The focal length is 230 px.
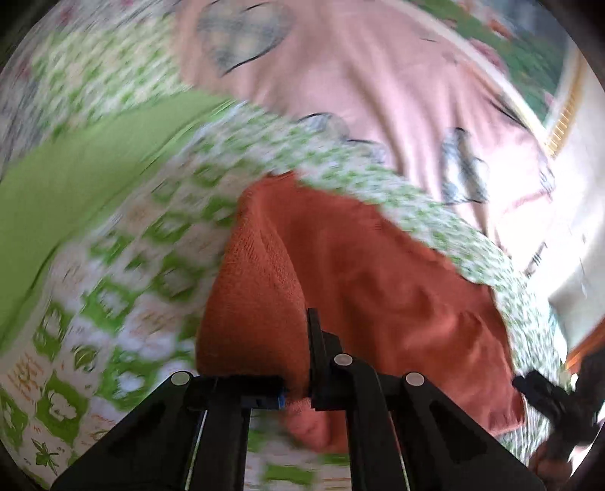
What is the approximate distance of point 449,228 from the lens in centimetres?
44.6

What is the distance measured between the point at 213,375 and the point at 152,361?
0.092 m

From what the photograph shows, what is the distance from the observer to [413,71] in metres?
0.308

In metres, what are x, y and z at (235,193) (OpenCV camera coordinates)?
(-0.074, -0.072, 0.264)

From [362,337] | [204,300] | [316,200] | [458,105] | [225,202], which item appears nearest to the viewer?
[204,300]

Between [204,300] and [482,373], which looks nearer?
[204,300]

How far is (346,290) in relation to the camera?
0.740 feet

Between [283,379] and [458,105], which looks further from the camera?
[458,105]

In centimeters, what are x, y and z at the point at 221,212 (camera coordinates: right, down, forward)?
(-8.2, -4.5, 24.0)

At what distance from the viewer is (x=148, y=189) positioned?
0.218m

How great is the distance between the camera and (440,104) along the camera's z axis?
1.122ft

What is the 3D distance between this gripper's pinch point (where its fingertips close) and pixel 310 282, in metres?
0.085

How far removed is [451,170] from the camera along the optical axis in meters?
0.439

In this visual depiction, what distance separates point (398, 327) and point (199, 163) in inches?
11.91

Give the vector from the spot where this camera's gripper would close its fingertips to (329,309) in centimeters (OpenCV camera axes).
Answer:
(2.9, 1.5, 7.5)

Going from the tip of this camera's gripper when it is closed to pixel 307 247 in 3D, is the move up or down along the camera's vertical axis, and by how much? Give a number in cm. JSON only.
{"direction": "up", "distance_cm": 4.2}

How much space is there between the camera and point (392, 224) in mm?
331

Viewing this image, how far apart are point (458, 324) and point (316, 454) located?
26.4 centimetres

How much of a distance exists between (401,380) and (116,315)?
0.179 metres

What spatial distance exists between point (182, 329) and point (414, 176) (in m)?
0.525

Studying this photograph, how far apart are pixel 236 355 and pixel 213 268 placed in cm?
13.3

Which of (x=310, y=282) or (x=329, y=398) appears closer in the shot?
(x=329, y=398)

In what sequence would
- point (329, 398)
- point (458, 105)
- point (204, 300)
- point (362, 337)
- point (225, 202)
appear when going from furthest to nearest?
point (458, 105)
point (225, 202)
point (362, 337)
point (204, 300)
point (329, 398)

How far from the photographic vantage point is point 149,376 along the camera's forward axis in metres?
0.116

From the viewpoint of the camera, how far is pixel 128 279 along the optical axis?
0.151 meters

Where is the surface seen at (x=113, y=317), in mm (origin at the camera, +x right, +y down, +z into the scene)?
(-134, 46, 126)

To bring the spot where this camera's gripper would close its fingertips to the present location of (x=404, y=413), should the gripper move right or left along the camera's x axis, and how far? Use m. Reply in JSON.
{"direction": "right", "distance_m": 0.034}
